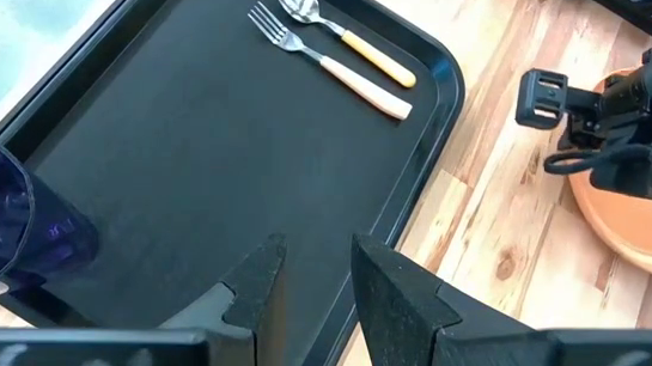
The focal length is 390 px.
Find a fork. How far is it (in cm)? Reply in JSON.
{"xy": [284, 38], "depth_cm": 43.6}
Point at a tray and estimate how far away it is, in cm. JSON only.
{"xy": [209, 146], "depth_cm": 39.5}
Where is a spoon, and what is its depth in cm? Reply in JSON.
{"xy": [298, 0], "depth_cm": 43.9}
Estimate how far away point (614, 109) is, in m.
0.336
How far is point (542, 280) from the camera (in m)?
0.416
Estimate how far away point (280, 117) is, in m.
0.415
